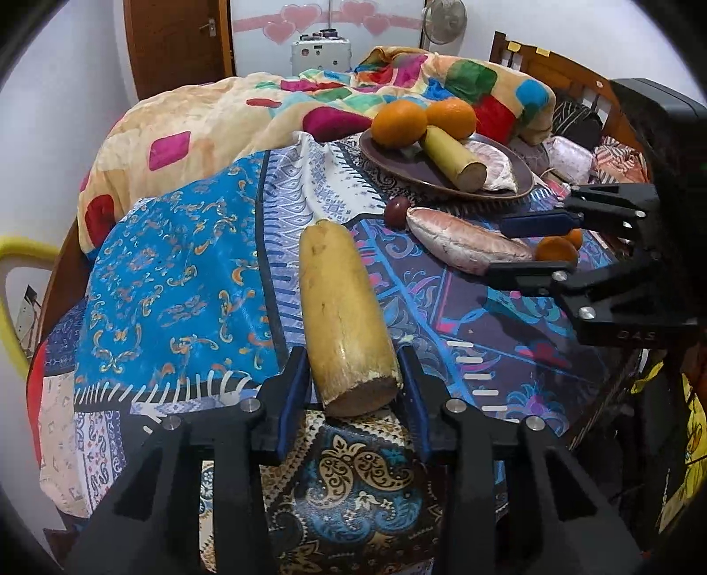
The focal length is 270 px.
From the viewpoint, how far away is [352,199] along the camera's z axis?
0.716 feet

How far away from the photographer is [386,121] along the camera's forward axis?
0.242 m

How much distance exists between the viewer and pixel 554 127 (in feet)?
2.417

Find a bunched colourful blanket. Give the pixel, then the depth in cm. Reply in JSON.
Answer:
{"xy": [221, 115], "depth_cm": 42.3}

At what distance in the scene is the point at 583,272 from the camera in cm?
9.7

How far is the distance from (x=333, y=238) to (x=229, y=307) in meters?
0.074

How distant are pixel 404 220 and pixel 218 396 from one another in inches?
6.69

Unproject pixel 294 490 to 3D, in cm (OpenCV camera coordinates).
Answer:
(-2.6, 9.1, 9.4)

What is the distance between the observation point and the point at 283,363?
13.5 centimetres

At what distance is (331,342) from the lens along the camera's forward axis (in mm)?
104

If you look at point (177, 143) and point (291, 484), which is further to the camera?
point (177, 143)

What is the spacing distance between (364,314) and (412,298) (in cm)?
5.7

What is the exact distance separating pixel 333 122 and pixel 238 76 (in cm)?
173.3

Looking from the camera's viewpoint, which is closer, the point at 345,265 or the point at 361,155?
the point at 345,265

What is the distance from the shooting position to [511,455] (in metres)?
0.060

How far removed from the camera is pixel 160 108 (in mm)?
422

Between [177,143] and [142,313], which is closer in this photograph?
[142,313]

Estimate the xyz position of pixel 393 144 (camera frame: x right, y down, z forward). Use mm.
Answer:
(41, -148, 257)
